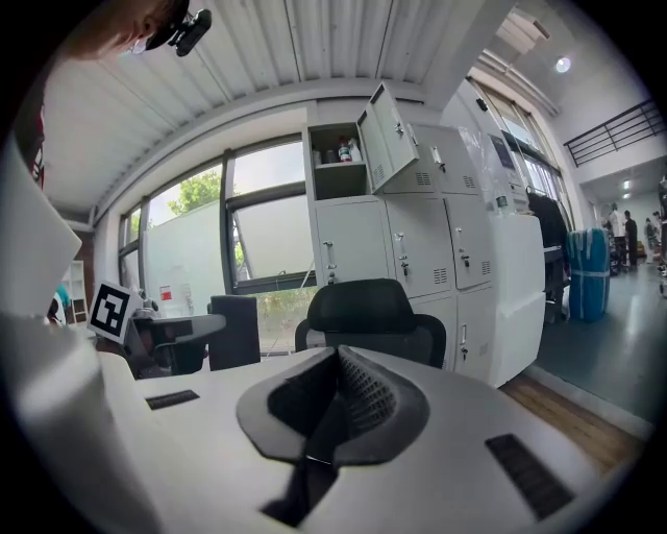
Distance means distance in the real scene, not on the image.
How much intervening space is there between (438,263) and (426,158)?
0.521 m

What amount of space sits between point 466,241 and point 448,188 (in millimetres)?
269

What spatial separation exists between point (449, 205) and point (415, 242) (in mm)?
271

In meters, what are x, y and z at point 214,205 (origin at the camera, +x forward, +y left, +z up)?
(1.360, 1.280, 0.673)

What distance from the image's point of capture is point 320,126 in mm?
630

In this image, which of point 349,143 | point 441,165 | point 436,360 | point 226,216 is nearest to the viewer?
point 436,360

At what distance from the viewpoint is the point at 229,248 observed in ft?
4.402

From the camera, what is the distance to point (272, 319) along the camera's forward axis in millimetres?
1405

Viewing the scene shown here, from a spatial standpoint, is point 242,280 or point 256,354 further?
point 242,280

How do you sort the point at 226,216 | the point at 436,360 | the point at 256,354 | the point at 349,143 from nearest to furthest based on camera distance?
the point at 256,354 < the point at 436,360 < the point at 349,143 < the point at 226,216

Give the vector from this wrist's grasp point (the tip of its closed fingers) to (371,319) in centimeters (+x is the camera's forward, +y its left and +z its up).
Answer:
(37.7, -12.0, -10.5)

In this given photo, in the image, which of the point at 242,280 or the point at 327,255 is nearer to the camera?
the point at 327,255

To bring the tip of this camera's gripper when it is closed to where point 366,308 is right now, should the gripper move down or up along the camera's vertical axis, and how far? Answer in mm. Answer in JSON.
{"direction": "down", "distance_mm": 69}

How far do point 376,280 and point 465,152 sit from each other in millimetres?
919

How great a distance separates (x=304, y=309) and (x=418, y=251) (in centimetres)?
109.0

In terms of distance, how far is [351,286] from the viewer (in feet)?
1.773

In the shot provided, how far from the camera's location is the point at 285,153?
139.6 centimetres

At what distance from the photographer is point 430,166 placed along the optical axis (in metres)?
0.619

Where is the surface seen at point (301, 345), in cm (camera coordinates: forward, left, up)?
(57.7, 13.3, -29.7)

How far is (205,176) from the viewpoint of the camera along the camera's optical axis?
1365 millimetres

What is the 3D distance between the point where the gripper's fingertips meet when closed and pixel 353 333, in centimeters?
45.5

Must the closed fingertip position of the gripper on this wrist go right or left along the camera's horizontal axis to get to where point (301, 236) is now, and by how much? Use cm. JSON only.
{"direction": "left", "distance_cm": 30.9}

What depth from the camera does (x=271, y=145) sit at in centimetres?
136.6

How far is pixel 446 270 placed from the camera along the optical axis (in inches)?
24.38

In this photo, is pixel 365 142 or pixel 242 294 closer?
pixel 365 142

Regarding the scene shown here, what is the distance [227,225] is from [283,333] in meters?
1.170

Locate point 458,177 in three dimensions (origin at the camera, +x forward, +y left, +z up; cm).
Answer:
(61.9, -62.1, 46.8)
